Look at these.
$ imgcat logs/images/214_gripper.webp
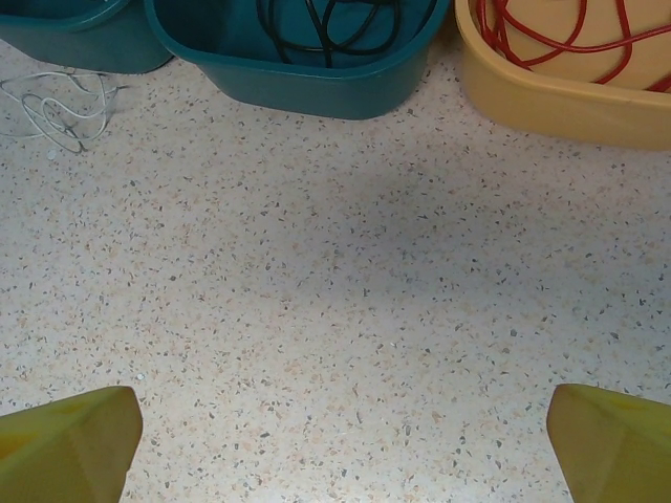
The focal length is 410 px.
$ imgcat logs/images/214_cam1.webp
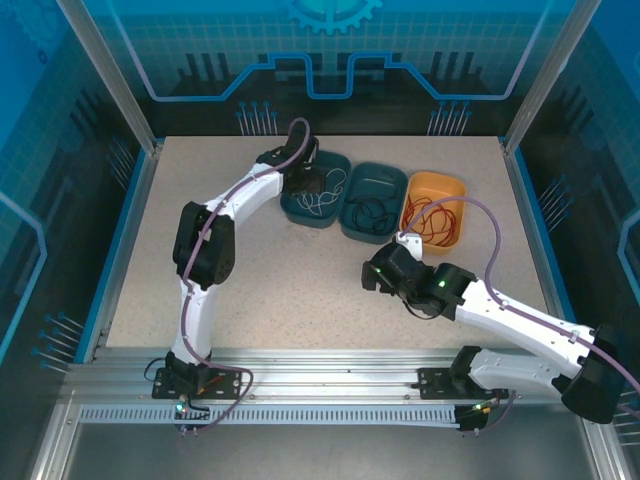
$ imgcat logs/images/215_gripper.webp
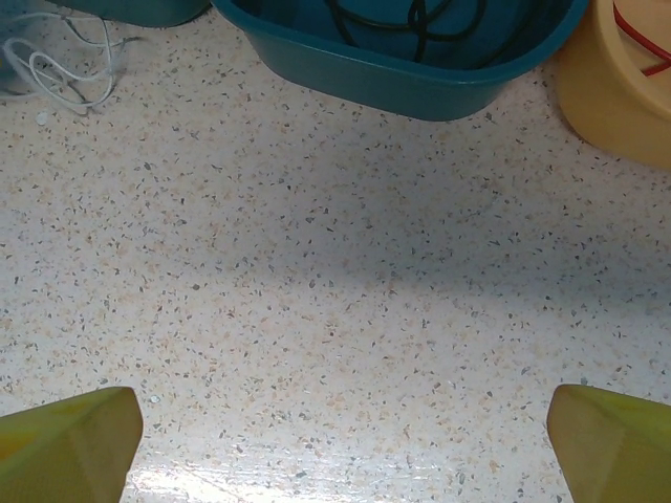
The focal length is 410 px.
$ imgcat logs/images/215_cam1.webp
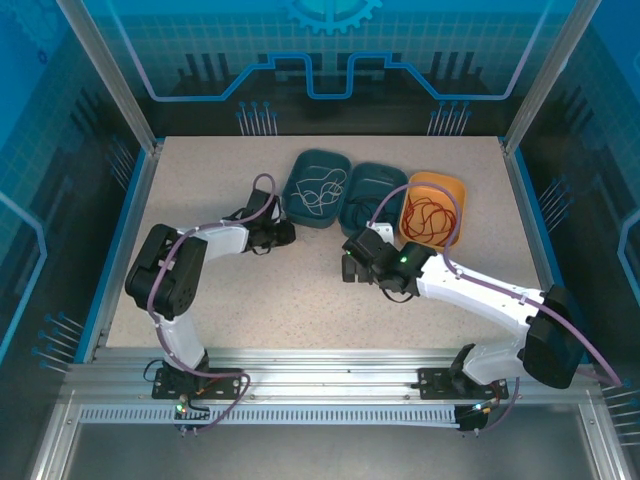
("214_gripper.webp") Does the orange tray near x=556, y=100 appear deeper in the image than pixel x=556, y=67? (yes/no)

no

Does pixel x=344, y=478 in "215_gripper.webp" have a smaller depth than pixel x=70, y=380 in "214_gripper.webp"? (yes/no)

yes

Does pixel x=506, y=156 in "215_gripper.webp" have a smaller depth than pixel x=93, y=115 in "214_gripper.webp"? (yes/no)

yes

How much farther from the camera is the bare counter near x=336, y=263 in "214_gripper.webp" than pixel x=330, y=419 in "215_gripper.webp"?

3.5 centimetres

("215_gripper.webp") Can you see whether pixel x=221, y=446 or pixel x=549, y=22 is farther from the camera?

pixel x=221, y=446

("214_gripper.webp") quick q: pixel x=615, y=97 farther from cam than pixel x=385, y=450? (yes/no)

no

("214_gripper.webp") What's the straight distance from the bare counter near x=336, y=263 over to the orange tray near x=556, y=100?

13.8 centimetres

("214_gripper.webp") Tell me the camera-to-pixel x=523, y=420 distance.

21.1 centimetres

